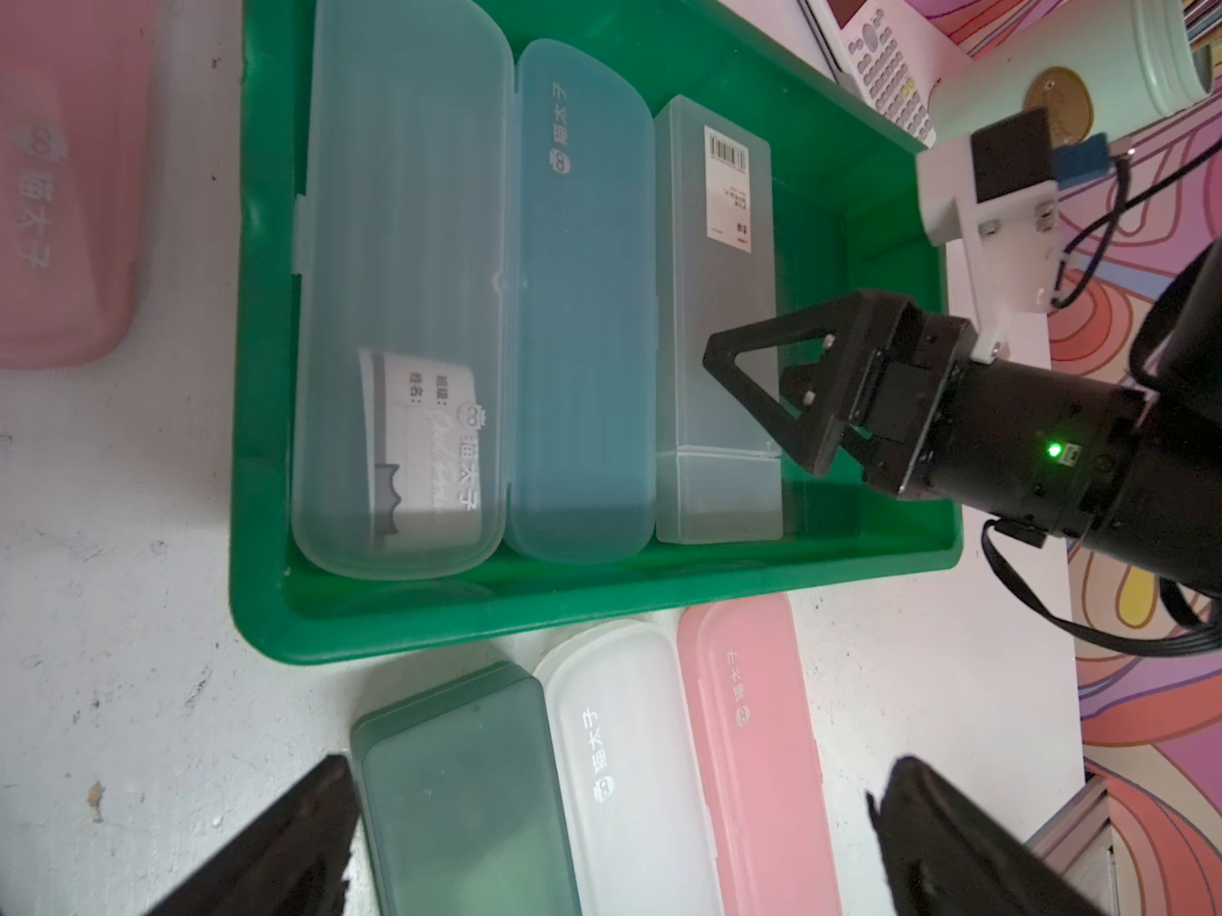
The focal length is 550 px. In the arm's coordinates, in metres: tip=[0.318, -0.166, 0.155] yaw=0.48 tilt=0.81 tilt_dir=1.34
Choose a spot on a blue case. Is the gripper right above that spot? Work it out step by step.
Blue case: pixel (584, 469)
Going straight down, the gripper lands at: (410, 658)
Error right in the picture ≈ 0.067 m
Error up in the picture ≈ 0.072 m
Picture right, in the arm's axes = (cos(yaw), sin(yaw)) = (cos(0.48), sin(0.48)) = (0.887, 0.462)
Picture up, in the arm's axes = (-sin(yaw), cos(yaw)) = (-0.462, 0.887)
Move = error right × picture right + error up × picture up = 0.067 × (0.887, 0.462) + 0.072 × (-0.462, 0.887) = (0.026, 0.095) m
Goal = tip + move = (0.318, -0.166) + (0.026, 0.095) = (0.344, -0.071) m
Length of the move = √(0.026² + 0.095²) = 0.098 m
Lined up (within 0.02 m)? 0.098 ≥ 0.02, so no
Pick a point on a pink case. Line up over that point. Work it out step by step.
Pink case: pixel (757, 753)
Going straight down, the gripper lands at: (410, 658)
Error right in the picture ≈ 0.177 m
Error up in the picture ≈ -0.063 m
Picture right, in the arm's axes = (cos(yaw), sin(yaw)) = (cos(0.48), sin(0.48)) = (0.887, 0.462)
Picture up, in the arm's axes = (-sin(yaw), cos(yaw)) = (-0.462, 0.887)
Move = error right × picture right + error up × picture up = 0.177 × (0.887, 0.462) + (-0.063) × (-0.462, 0.887) = (0.186, 0.026) m
Goal = tip + move = (0.318, -0.166) + (0.186, 0.026) = (0.504, -0.140) m
Length of the move = √(0.186² + 0.026²) = 0.188 m
Already lined up (within 0.02 m)? 0.188 ≥ 0.02, so no
